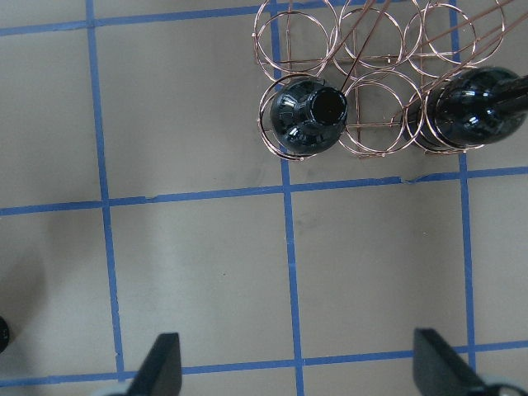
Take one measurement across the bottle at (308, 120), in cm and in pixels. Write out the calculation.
Physical span ~ 6.9 cm
Edges: (308, 77), (308, 153)
Apparent span = 153 - 77 = 76 px
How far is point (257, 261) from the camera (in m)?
0.522
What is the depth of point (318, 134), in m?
0.341
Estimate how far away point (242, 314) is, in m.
0.525
